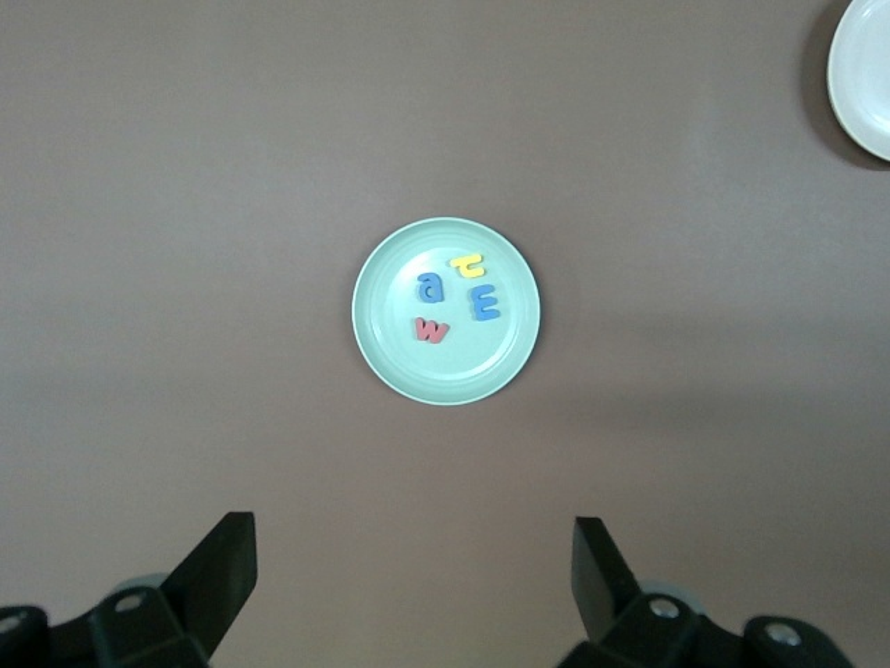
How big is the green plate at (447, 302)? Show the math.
Actual size: about 19.9 cm
Edges: (445, 217), (445, 404)
Size in the image = 404 - 217 = 187 px
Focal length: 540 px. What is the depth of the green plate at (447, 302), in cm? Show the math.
Distance from the camera = focal length * actual size / size in the image = 540 * 19.9 / 187 = 57.5 cm
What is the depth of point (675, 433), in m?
0.602
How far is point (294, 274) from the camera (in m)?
0.599
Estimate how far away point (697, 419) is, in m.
0.598
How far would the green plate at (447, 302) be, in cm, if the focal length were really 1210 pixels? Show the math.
Distance from the camera = focal length * actual size / size in the image = 1210 * 19.9 / 187 = 128.8 cm
